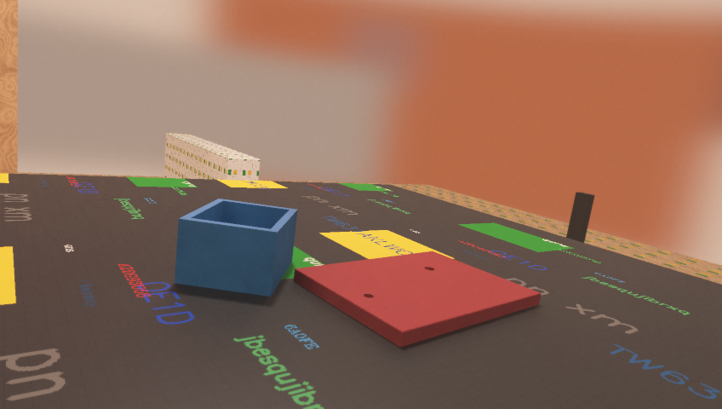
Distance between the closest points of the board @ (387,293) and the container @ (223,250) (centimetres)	1.0 cm
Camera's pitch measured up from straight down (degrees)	80 degrees
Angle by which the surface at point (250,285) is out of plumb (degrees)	0 degrees
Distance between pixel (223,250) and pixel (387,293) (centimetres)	12.3 cm
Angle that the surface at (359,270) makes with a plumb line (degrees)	90 degrees
